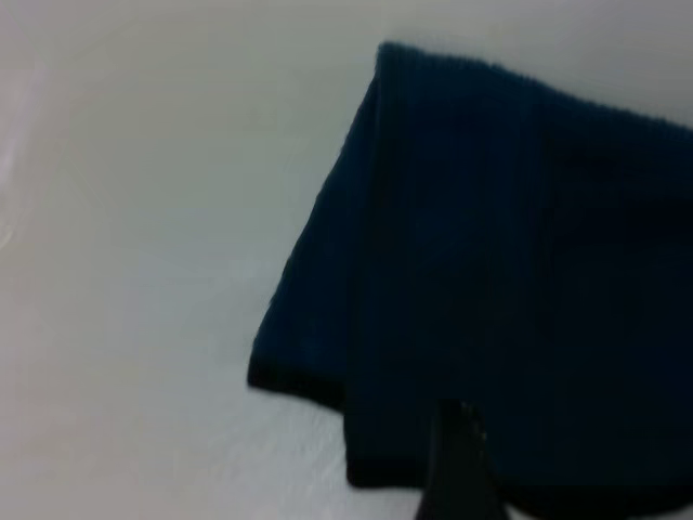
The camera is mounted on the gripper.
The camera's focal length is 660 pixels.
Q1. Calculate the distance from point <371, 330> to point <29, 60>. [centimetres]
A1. 13.6 cm

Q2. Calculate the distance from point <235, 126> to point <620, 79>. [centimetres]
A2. 11.5 cm

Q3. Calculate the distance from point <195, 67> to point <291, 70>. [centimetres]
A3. 3.0 cm

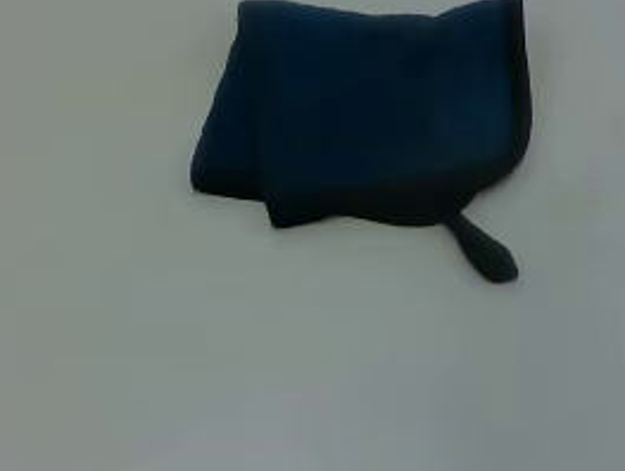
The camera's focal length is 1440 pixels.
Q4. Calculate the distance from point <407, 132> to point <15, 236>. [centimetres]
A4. 16.2 cm

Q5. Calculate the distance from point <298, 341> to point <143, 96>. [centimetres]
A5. 14.1 cm

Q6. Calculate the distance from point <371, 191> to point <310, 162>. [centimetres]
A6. 2.7 cm

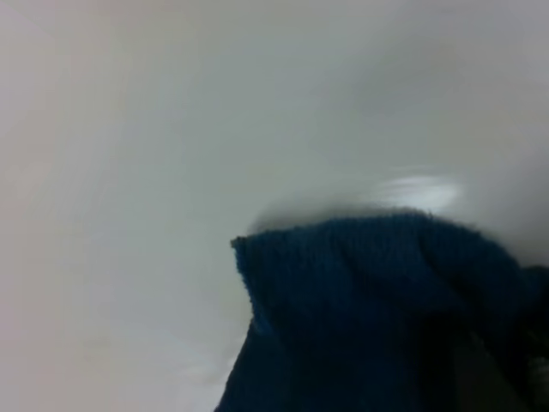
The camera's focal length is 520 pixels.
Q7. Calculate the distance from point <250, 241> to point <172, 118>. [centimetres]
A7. 3.8 cm

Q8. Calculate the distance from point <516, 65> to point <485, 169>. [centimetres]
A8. 2.4 cm

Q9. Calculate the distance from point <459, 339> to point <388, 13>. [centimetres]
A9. 7.5 cm

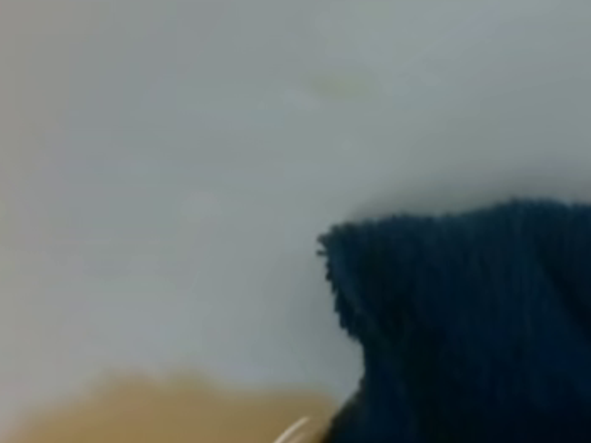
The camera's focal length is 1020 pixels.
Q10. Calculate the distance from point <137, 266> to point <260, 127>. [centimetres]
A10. 2.6 cm

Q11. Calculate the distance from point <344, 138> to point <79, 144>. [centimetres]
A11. 3.7 cm

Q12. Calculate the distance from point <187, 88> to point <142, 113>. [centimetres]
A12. 0.8 cm

